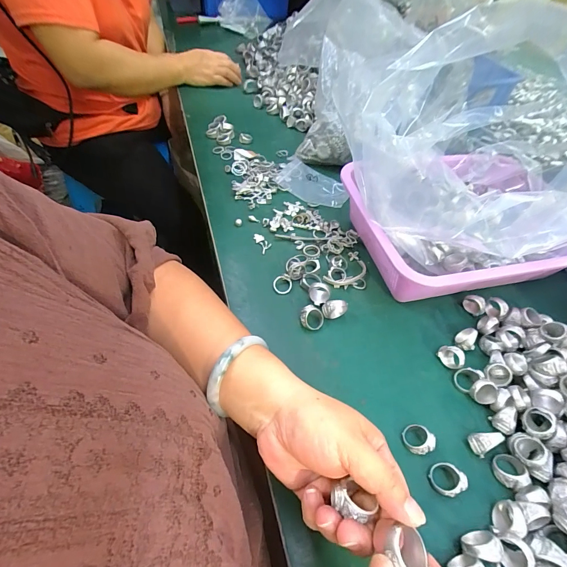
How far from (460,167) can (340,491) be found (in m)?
0.468

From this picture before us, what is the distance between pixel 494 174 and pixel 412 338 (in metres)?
0.317

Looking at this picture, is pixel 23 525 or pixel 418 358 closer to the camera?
pixel 23 525

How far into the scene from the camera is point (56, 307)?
0.171 metres

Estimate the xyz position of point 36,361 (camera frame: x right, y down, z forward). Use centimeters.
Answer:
(-11.4, 3.6, 14.7)

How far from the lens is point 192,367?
10.14 inches

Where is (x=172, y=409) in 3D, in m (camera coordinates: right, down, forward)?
(-0.065, 0.074, 0.188)

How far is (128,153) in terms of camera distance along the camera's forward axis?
0.793 meters

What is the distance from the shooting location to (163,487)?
0.160 meters

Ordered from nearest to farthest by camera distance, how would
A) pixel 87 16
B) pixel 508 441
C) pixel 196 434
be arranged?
pixel 196 434, pixel 508 441, pixel 87 16

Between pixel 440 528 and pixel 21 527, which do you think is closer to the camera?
pixel 21 527

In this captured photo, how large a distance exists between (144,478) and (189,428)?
3.9 centimetres

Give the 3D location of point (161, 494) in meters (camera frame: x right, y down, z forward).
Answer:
(-0.060, 0.104, 0.158)

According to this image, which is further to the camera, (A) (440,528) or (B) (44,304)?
(A) (440,528)

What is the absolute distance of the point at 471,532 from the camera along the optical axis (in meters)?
0.260

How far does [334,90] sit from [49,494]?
2.000 ft

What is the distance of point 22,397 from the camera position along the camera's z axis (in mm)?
137

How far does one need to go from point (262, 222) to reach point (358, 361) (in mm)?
234

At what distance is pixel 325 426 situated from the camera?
199mm

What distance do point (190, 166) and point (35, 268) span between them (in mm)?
926

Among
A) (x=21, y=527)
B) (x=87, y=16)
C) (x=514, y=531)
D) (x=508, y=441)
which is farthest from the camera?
(x=87, y=16)

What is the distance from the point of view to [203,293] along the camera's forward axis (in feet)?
0.956

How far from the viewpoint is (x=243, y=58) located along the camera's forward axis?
31.52 inches
